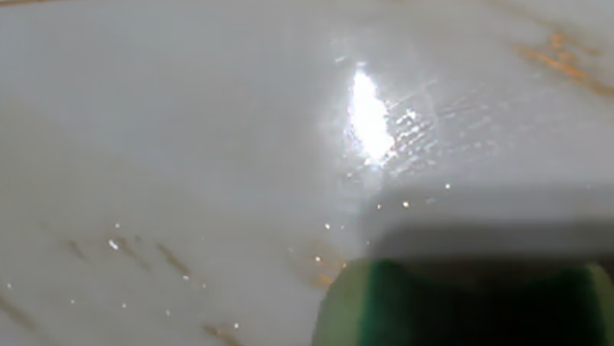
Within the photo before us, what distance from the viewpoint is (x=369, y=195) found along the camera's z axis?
0.725 ft

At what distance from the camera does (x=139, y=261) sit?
231 mm

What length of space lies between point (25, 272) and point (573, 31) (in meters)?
0.194

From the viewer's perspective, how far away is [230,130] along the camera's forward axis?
8.96 inches

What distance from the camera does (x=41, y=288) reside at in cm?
23.5

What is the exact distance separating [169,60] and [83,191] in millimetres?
52

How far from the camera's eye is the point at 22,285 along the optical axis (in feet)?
0.773

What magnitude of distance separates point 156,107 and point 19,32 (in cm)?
5.2

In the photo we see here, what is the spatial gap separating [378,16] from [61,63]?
105 mm

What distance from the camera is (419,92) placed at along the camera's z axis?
219 mm

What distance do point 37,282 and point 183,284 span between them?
49 millimetres

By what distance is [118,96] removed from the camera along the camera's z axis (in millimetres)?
233

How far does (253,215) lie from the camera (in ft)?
0.741

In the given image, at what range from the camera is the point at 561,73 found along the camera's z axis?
8.40 inches

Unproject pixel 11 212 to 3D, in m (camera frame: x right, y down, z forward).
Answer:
(-0.097, 0.013, 0.237)

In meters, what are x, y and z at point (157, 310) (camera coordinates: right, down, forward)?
(-0.049, 0.045, 0.229)

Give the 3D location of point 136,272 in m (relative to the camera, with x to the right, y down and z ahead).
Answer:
(-0.056, 0.032, 0.231)

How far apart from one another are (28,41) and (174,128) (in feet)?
0.186

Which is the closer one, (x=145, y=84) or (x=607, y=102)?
(x=607, y=102)

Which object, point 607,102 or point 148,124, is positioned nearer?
point 607,102
